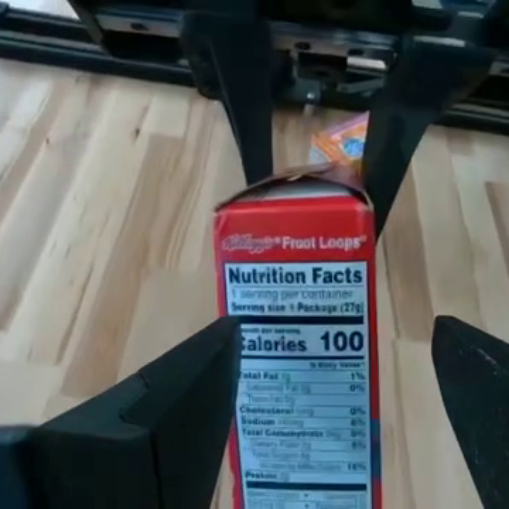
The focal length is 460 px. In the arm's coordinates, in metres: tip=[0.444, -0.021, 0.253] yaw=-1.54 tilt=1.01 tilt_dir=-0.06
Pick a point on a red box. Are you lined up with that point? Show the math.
Red box: at (293, 226)
Going straight down, the gripper lands at: (341, 342)
Offset right in the picture ≈ -0.014 m
Offset up in the picture ≈ 0.021 m
Picture right, in the arm's axes = (cos(yaw), sin(yaw)) = (cos(-1.54), sin(-1.54)) = (0.031, -1.000)
Picture up, in the arm's axes = (-sin(yaw), cos(yaw)) = (1.000, 0.031)
Move = offset right × picture right + offset up × picture up = -0.014 × (0.031, -1.000) + 0.021 × (1.000, 0.031) = (0.021, 0.015) m
Goal = tip + move = (0.444, -0.021) + (0.021, 0.015) = (0.465, -0.006) m
Distance to move = √(0.021² + 0.015²) = 0.026 m
Lined up (within 0.02 m)? 0.026 ≥ 0.02, so no
